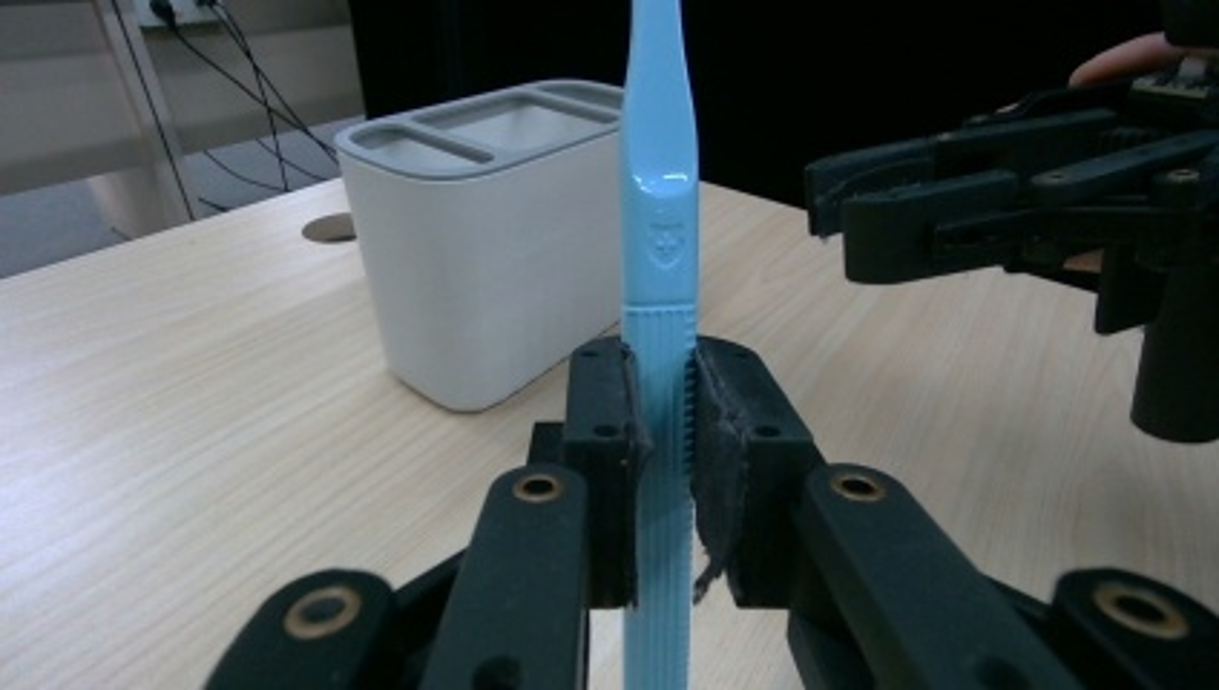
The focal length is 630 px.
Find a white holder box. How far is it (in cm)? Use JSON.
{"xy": [481, 176], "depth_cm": 21.8}
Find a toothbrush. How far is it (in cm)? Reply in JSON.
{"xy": [656, 165], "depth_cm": 8.2}
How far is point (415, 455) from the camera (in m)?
0.26
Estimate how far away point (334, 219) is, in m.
0.44
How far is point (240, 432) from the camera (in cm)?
26.5
